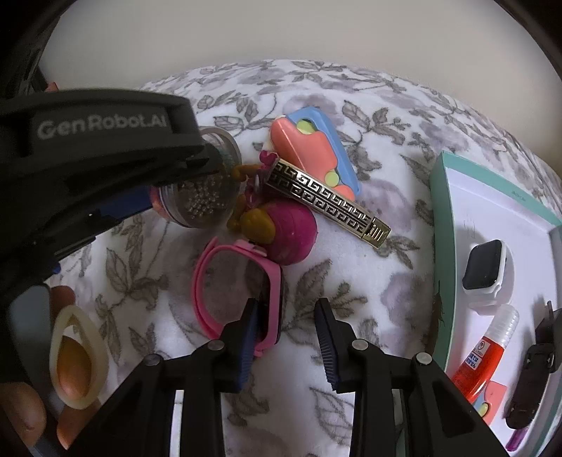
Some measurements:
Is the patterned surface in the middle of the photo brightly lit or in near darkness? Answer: Brightly lit
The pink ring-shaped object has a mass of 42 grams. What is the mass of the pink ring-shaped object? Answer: 42 grams
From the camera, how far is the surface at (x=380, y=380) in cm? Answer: 6.1 centimetres
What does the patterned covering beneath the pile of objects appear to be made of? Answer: Fabric
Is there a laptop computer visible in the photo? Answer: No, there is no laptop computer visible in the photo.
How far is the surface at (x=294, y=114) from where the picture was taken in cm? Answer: 11.5 centimetres
